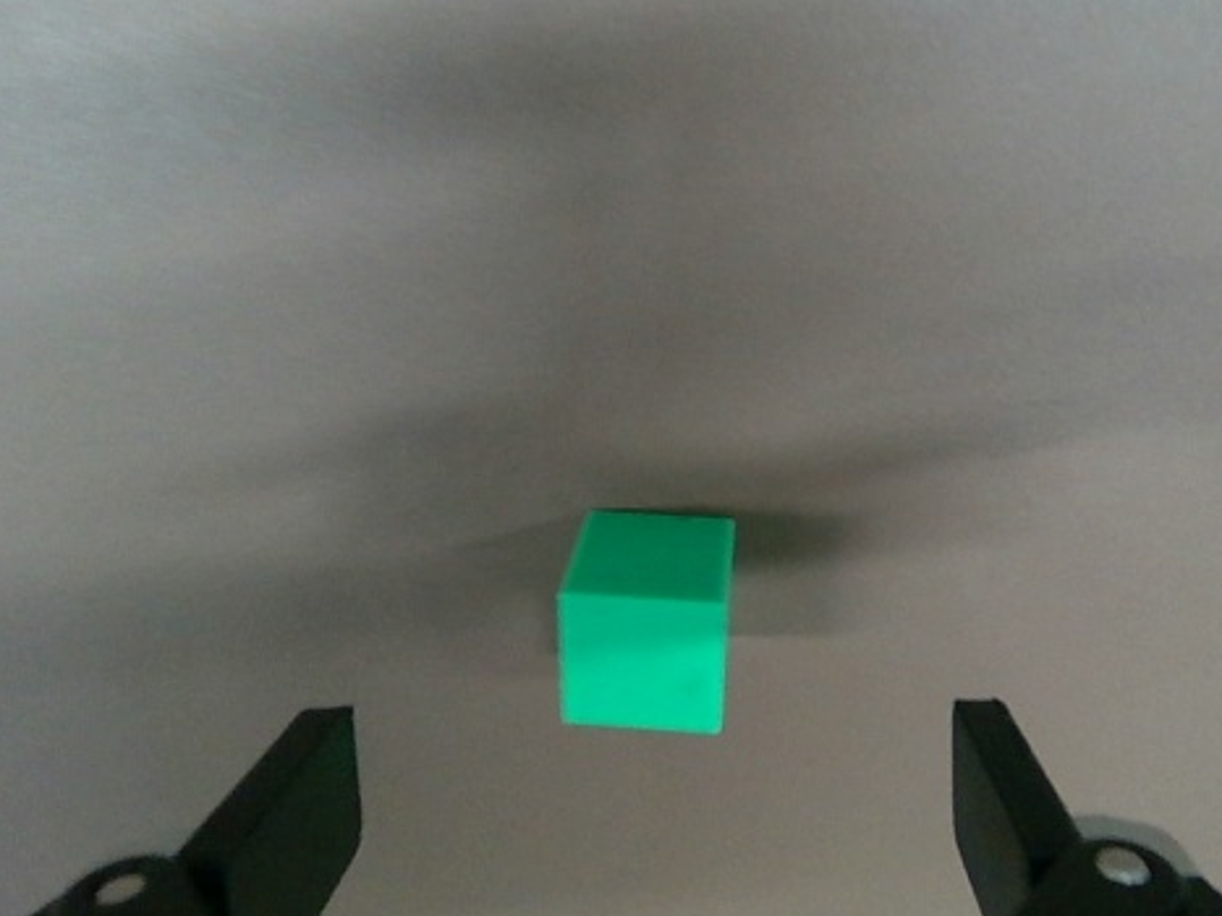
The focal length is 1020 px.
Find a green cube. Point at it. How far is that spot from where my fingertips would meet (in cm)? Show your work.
Where the fingertips would meet: at (656, 720), depth ≈ 16.4 cm
Green cube: at (650, 577), depth ≈ 22.2 cm
Ahead = object depth − fingertip depth = 22.2 − 16.4 = 5.8 cm
Right of the fingertips ≈ -0.5 cm
Down from the fingertips ≈ -1.1 cm
Straight-line distance = √(ahead² + right² + down²) = √(5.8² + (-0.5)² + (-1.1)²) = 5.9 cm
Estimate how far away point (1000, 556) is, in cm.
24.2
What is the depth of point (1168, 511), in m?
0.235
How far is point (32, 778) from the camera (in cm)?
28.7
